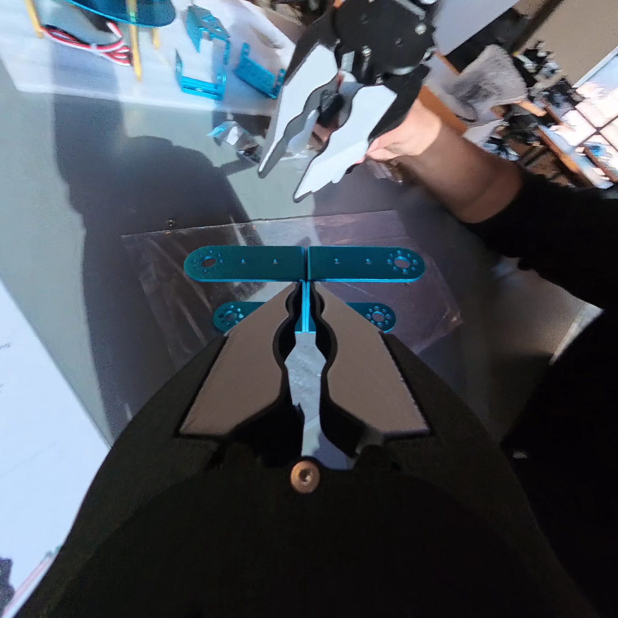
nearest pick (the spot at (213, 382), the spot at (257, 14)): spot at (213, 382)
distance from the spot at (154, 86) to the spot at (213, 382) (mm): 322
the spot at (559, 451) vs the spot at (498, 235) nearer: spot at (559, 451)
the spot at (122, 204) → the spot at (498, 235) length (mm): 476
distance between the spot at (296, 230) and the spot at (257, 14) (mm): 409
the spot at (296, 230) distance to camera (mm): 260
